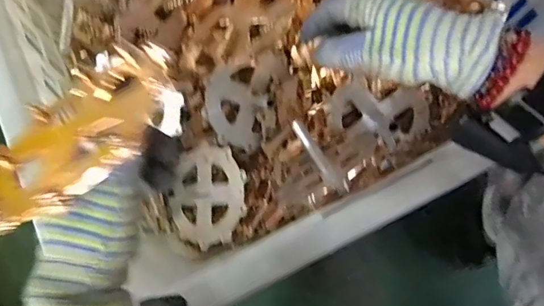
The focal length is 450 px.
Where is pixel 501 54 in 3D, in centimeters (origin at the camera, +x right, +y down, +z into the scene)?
(15.7, -6.7, 31.6)

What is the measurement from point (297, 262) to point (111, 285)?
16.7 cm

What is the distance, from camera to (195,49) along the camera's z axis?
0.588 m

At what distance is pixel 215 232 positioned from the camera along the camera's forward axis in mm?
599

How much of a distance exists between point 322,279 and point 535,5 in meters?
0.506

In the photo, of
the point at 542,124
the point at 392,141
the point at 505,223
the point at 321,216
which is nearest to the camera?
the point at 542,124

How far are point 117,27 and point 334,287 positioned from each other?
21.13 inches

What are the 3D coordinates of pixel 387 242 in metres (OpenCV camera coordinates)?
(0.195, 0.151, 0.777)

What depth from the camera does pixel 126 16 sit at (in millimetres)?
561

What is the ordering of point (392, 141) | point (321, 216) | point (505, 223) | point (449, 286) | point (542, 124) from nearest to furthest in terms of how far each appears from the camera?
point (542, 124) < point (321, 216) < point (505, 223) < point (392, 141) < point (449, 286)

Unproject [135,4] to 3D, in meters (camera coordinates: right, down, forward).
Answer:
(-0.173, -0.188, 0.554)

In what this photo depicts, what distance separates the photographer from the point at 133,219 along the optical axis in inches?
9.87

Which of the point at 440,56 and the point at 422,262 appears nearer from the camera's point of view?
the point at 440,56

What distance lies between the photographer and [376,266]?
775 millimetres

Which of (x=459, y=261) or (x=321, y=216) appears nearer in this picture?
(x=321, y=216)

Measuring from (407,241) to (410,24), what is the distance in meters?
0.514

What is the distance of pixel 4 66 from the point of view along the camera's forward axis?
409 millimetres

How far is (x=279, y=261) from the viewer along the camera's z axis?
377 mm

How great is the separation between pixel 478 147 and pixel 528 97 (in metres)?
0.068

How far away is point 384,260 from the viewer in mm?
775

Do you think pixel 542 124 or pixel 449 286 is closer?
pixel 542 124

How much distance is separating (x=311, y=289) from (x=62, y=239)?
1.945 ft

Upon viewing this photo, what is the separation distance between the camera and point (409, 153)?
0.601m
